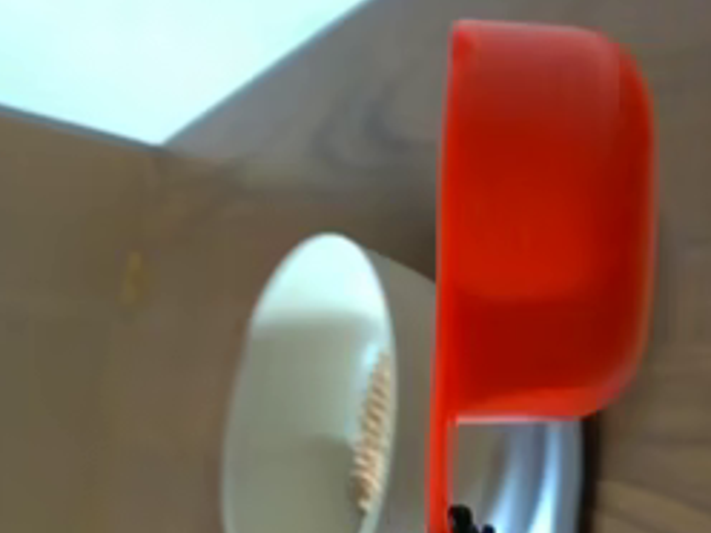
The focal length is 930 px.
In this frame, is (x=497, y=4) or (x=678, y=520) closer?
(x=678, y=520)

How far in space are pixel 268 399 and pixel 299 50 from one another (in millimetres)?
409

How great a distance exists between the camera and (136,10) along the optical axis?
0.773 meters

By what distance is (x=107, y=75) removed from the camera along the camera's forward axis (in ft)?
3.101

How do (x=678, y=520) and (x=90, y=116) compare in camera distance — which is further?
(x=90, y=116)

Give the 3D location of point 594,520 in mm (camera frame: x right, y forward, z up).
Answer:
(99, 373, -105)

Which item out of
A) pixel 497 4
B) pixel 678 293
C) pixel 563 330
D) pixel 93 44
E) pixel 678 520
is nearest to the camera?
pixel 563 330

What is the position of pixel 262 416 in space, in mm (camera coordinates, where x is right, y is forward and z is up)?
(-47, 478, -77)

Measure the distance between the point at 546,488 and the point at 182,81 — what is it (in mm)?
662

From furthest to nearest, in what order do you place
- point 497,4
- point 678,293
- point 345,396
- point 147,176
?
point 147,176 → point 497,4 → point 345,396 → point 678,293

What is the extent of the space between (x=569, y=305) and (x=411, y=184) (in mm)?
473

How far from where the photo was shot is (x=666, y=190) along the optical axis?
1.233 feet

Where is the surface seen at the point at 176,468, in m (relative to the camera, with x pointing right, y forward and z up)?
(-0.166, 0.878, -0.189)

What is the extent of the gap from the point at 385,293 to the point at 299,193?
0.391m

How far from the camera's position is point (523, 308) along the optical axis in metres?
0.104

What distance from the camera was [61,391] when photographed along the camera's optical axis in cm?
113.3

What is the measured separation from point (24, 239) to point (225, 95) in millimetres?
341

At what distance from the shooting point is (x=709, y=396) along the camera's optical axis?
1.095 ft

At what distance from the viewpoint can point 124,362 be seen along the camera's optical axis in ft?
3.698

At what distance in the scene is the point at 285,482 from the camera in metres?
0.469

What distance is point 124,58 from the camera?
891mm

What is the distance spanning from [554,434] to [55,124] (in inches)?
36.16

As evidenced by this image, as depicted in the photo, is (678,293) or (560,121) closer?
(560,121)
